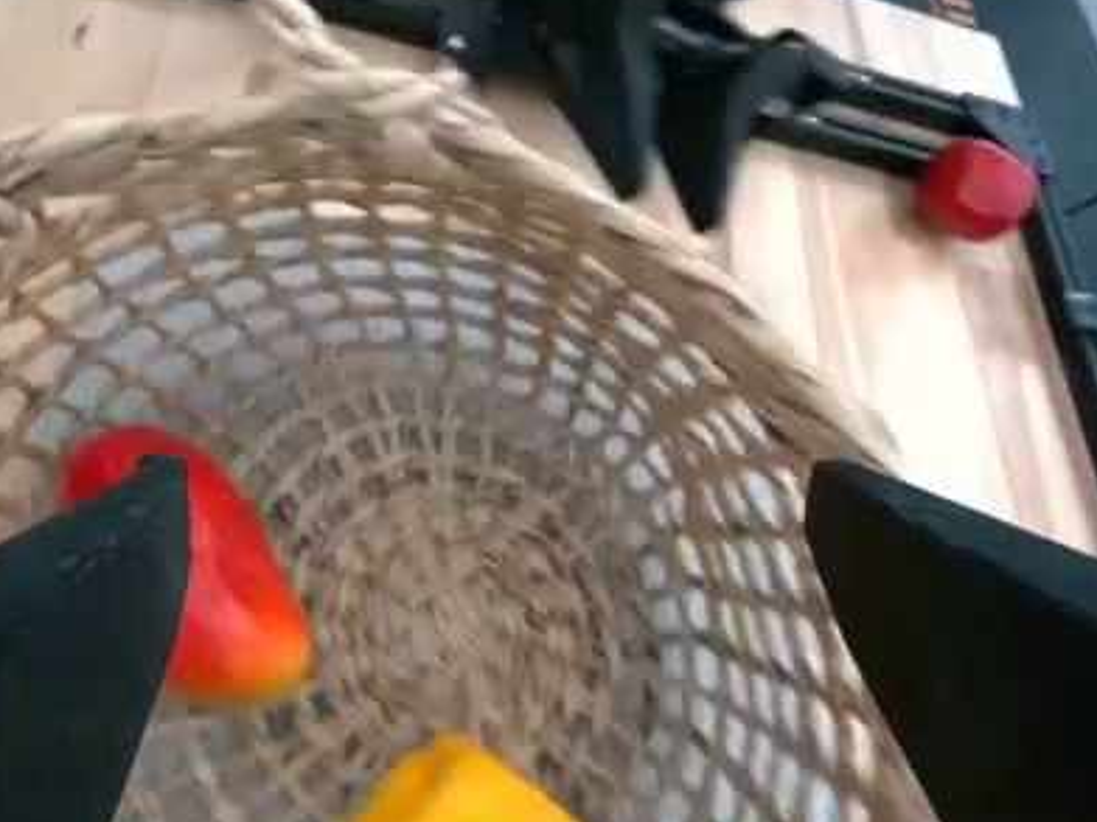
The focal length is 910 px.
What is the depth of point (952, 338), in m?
0.557
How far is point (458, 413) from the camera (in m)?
0.422
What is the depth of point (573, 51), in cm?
32.4
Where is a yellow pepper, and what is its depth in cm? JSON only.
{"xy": [450, 792], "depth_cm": 29.6}
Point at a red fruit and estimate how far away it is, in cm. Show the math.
Pixel: (980, 186)
Edge pixels: (957, 233), (999, 147)
Apparent size = √((999 - 957)² + (233 - 147)²) = 96 px
Actual size ≈ 5.7 cm
Depth = focal length · actual size / apparent size = 910 · 5.7 / 96 = 54.0 cm
